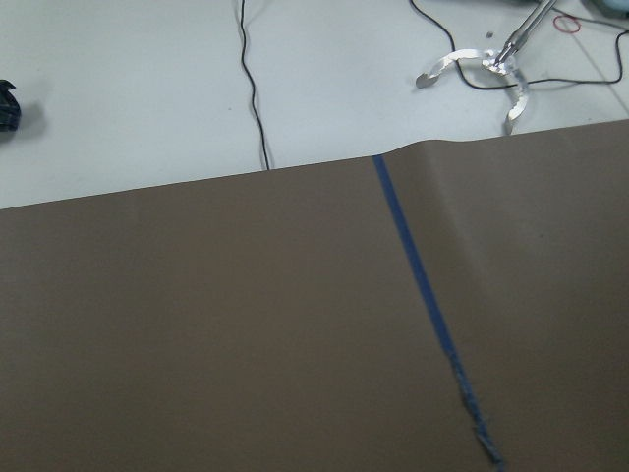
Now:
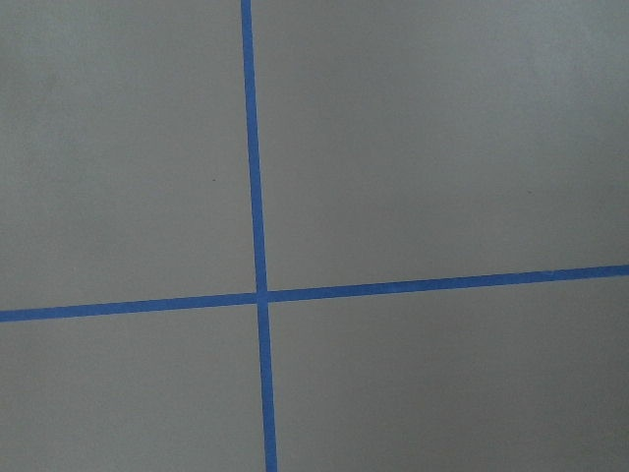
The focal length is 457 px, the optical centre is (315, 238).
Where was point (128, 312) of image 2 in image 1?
out of view
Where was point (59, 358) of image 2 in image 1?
out of view
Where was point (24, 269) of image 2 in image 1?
out of view
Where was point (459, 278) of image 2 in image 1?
out of view
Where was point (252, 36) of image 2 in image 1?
out of view
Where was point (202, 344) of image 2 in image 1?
out of view
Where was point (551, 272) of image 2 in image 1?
out of view
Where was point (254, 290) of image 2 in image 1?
out of view
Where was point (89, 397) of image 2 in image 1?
out of view
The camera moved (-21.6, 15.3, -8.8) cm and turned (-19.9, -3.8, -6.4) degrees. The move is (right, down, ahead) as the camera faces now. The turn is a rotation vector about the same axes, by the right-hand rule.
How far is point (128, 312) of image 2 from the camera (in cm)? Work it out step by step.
Same point in image 1: out of view, so can't triangulate
Depth ≈ 41.1 cm
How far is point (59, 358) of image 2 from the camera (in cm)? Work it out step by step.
Same point in image 1: out of view, so can't triangulate
Depth ≈ 40.5 cm
